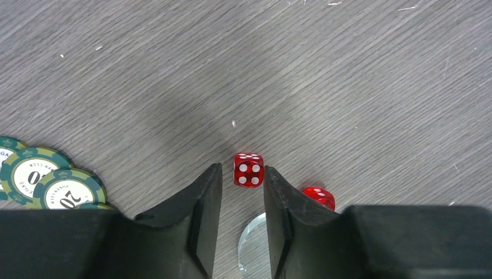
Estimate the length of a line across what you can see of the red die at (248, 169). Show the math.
Physical size ≈ 2.2 cm
Opposite edges: (248, 153), (248, 187)
Apparent size = 187 - 153 = 34 px
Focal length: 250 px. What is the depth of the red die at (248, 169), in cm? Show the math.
Distance from the camera = focal length × physical size / apparent size = 250 × 2.2 / 34 = 16.2 cm
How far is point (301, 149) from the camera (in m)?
0.166
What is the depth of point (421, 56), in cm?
16.1
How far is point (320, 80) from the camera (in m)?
0.159
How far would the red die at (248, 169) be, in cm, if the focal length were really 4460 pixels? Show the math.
Distance from the camera = focal length × physical size / apparent size = 4460 × 2.2 / 34 = 288.6 cm
